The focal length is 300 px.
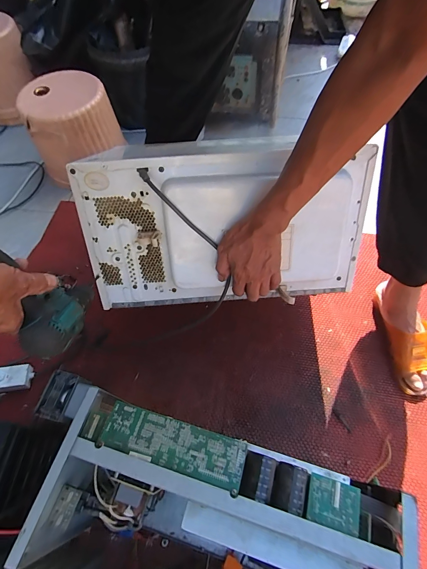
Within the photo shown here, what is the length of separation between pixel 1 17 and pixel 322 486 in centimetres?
165.5

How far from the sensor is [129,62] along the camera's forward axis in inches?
37.63

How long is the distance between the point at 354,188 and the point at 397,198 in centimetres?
11.9

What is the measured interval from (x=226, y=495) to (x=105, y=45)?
132.7 cm

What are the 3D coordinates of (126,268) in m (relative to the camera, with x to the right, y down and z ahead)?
(-0.167, -0.031, 0.573)

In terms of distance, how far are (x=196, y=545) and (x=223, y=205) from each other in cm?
62.4

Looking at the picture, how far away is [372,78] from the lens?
0.305m

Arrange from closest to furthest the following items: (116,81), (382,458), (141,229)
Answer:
(141,229), (382,458), (116,81)

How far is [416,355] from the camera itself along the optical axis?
2.312 ft

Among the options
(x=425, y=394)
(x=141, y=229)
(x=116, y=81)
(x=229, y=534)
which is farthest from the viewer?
(x=116, y=81)

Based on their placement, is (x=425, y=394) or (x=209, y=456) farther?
(x=425, y=394)

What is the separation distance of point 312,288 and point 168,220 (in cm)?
31.9

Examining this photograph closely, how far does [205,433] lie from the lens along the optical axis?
1.269 feet

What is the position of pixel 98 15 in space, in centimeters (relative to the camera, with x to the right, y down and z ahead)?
(-38.3, -89.4, 99.1)

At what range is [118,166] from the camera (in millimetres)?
485

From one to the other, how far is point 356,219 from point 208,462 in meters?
0.468

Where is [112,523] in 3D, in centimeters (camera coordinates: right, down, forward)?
(-14.3, 33.7, 42.9)

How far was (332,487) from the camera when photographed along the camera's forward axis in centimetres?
35.7

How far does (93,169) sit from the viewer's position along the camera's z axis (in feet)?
1.597

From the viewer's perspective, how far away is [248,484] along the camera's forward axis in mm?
357

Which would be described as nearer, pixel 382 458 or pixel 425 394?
pixel 382 458

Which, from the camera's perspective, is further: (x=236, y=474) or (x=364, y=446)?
(x=364, y=446)

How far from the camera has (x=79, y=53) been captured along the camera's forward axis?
1.015 meters
